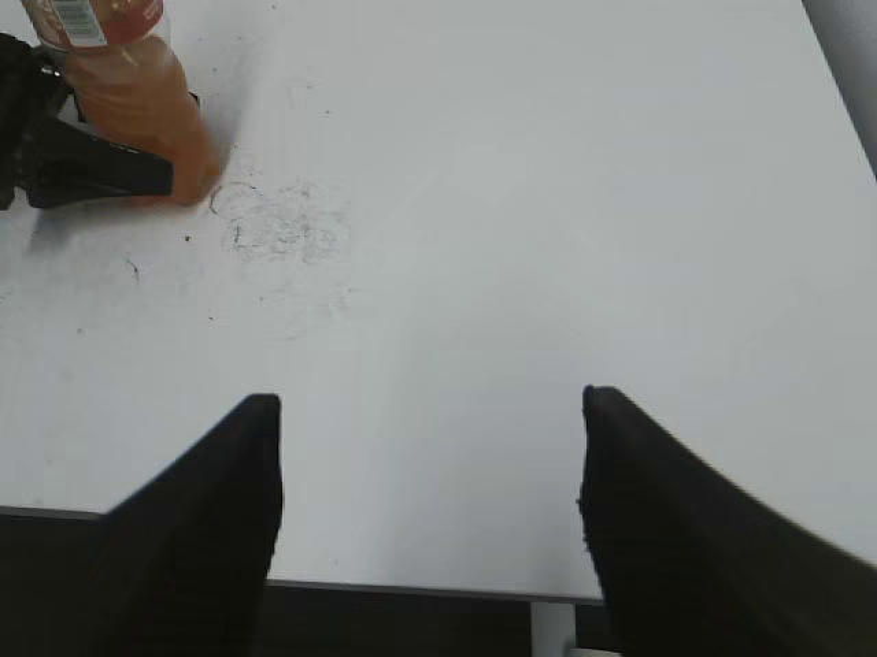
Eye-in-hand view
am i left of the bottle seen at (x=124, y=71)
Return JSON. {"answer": false}
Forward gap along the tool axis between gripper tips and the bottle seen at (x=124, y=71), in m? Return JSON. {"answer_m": 0.242}
